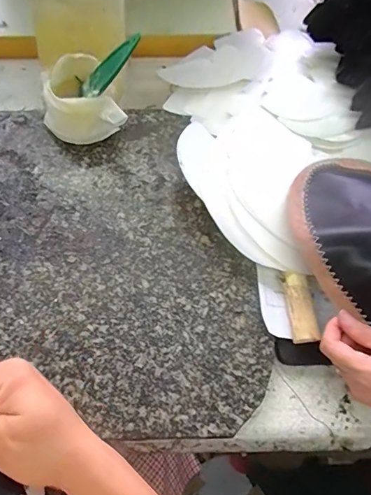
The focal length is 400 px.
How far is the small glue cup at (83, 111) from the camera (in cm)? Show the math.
Opposite edges: (83, 53), (83, 145)
Physical size: about 10.5 cm
Apparent size = 145 - 53 = 92 px
Distance from the camera = focal length * physical size / apparent size = 400 * 10.5 / 92 = 45.7 cm
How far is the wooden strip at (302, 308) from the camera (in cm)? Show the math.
Opposite edges: (294, 273), (307, 343)
Physical size: about 6.9 cm
Apparent size = sqrt((307 - 294)^2 + (343 - 273)^2) = 71 px
Distance from the camera = focal length * physical size / apparent size = 400 * 6.9 / 71 = 38.9 cm
